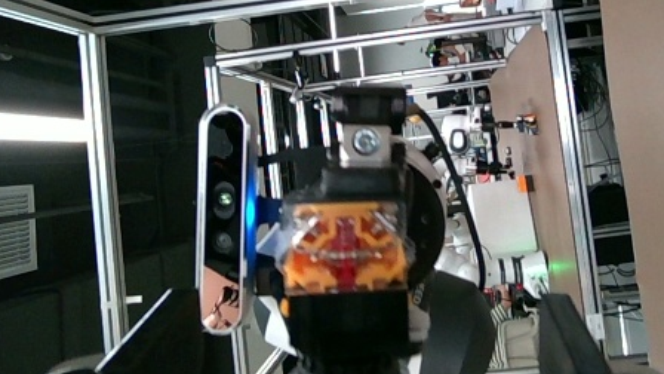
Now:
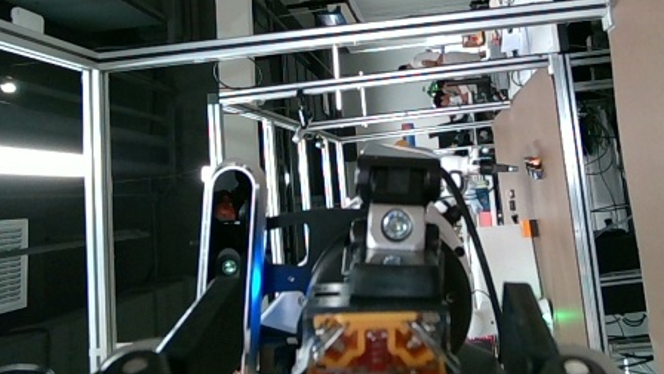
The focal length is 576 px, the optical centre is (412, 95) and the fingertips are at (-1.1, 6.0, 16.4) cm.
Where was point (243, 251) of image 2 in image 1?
[238, 183]
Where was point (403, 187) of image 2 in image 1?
[373, 112]
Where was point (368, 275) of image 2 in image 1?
[338, 176]
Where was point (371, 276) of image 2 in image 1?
[341, 177]
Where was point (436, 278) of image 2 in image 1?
[396, 178]
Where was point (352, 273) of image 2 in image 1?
[326, 176]
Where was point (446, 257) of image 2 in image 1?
[414, 180]
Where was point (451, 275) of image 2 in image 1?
[423, 197]
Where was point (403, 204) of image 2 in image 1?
[372, 124]
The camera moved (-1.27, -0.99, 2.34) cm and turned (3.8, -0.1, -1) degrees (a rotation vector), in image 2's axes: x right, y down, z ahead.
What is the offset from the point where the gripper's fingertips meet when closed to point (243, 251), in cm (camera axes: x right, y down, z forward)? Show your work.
Same point in image 1: (238, 183)
Lens distortion: small
Corrected for the turn = (238, 183) rotated by (-3.8, 0.1, 1) degrees = (235, 219)
Parallax in y = 219 - 251 = -32 px
Pixels from centre = 219 - 95 = 124 px
Depth = (focal length * move down - pixels from centre * move ahead) / parallax = (576 * (-0.99) - 124 * 2.34) / (-32) = (-570.24 - 290.16) / (-32) = -860.4 / (-32) = 26.9 cm
Right of the camera = (x - centre x) * depth / focal length = (243 - 412) * 26.9 / 576 = -7.9 cm
Down from the camera = (y - centre y) * depth / focal length = (251 - 95) * 26.9 / 576 = 7.3 cm
Offset = (right, down, depth) - fingertips = (-7.9, 7.3, 26.9) - (-1.1, 6.0, 16.4) = (-6.8, 1.3, 10.5) cm
If I closed now, would that point be between the fingertips? no
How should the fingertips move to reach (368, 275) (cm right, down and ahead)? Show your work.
Same point in image 1: (338, 176)
Lens distortion: small
Corrected for the turn = (338, 176) rotated by (-3.8, 0.1, 1) degrees = (336, 214)
Parallax in y = 214 - 275 = -61 px
Pixels from centre = 214 - 95 = 119 px
Depth = (focal length * move down - pixels from centre * move ahead) / parallax = (576 * (-0.99) - 119 * 2.34) / (-61) = (-570.24 - 278.46) / (-61) = -848.7 / (-61) = 13.9 cm
Right of the camera = (x - centre x) * depth / focal length = (368 - 412) * 13.9 / 576 = -1.1 cm
Down from the camera = (y - centre y) * depth / focal length = (275 - 95) * 13.9 / 576 = 4.3 cm
Offset = (right, down, depth) - fingertips = (-1.1, 4.3, 13.9) - (-1.1, 6.0, 16.4) = (0.0, -1.7, -2.5) cm
If I closed now, would that point be between the fingertips? no
